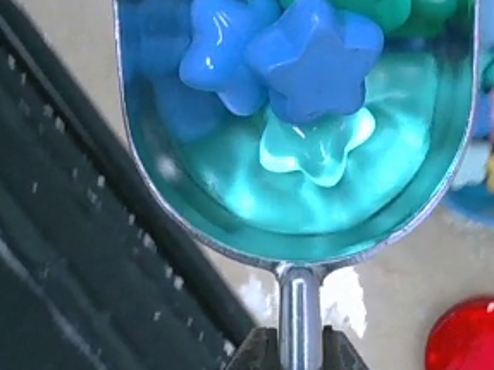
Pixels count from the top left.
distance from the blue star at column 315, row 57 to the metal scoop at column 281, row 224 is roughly 28 mm
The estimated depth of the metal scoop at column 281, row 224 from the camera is 116 mm.
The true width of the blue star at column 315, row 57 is 19 mm.
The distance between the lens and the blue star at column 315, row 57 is 108 mm.
